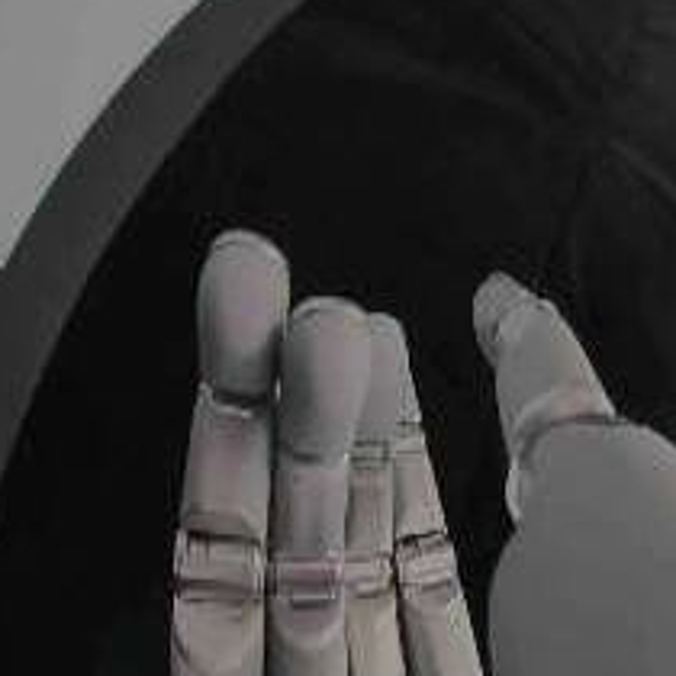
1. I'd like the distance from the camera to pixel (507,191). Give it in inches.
28.0 inches
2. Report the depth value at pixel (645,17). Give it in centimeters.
93.9 centimeters
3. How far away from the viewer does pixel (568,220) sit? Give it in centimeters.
71.5 centimeters
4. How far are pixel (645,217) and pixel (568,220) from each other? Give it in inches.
8.4 inches
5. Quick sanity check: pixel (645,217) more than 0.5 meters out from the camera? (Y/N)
Y
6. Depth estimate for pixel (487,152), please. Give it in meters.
0.715 meters
